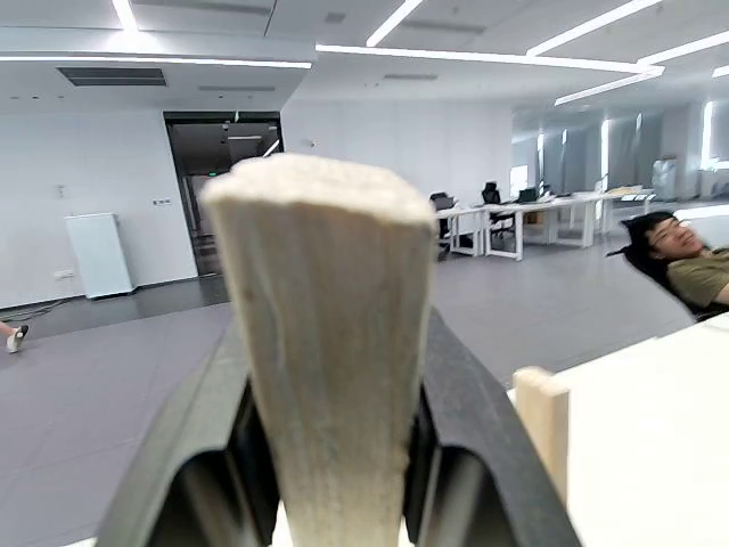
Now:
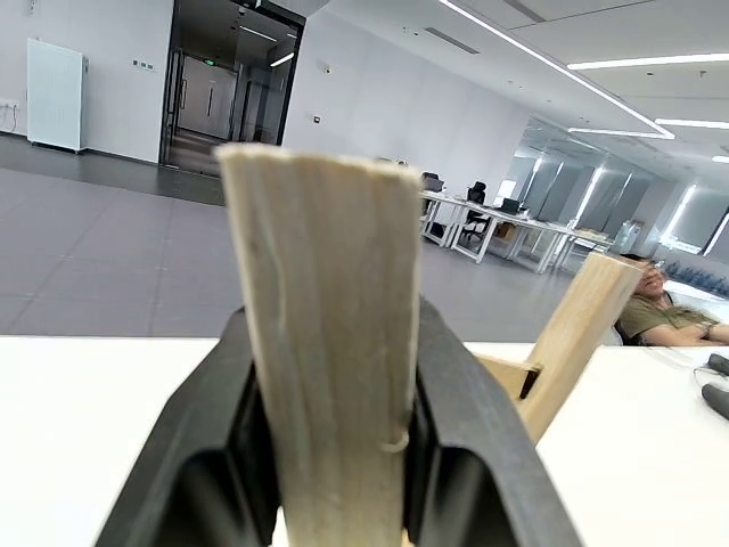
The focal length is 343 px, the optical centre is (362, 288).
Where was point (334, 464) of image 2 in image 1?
moved
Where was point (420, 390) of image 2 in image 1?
on the gripper
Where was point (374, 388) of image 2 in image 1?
moved
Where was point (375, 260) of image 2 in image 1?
moved
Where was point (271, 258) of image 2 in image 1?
moved
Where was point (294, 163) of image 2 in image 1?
moved
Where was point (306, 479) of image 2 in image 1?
moved
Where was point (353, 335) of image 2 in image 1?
moved
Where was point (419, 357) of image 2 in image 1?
on the gripper
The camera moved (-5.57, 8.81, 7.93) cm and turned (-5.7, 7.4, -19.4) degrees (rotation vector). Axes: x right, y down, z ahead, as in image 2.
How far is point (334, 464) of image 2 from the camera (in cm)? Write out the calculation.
Same point in image 1: it moved, so can't triangulate
Estimated depth: about 6.2 cm
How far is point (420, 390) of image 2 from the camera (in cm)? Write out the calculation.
Same point in image 1: it moves with the camera, so can't triangulate
Estimated depth: about 5.9 cm
